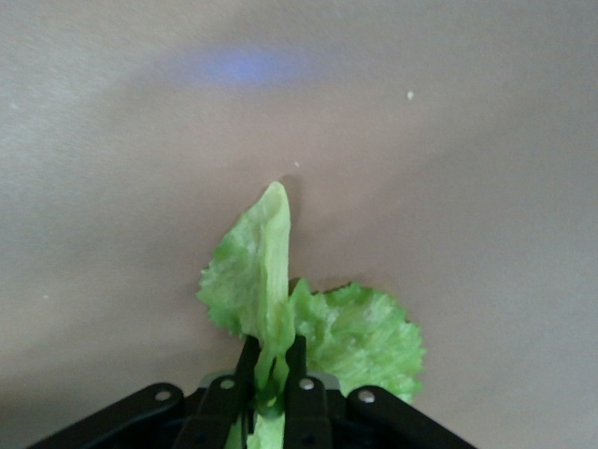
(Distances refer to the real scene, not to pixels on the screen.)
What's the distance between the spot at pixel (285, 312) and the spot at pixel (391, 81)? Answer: 9.2 centimetres
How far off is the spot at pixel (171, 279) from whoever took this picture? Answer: 14.4 centimetres
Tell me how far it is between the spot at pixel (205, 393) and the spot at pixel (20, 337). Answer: 9.0 centimetres
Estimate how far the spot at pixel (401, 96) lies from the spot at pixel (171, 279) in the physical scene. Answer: 11.0 centimetres
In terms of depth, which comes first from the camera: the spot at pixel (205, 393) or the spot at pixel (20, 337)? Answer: the spot at pixel (205, 393)
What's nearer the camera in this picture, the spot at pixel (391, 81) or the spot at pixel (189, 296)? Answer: the spot at pixel (391, 81)
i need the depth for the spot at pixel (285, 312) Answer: 13.9 centimetres
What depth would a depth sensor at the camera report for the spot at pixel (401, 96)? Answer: 12.6 centimetres
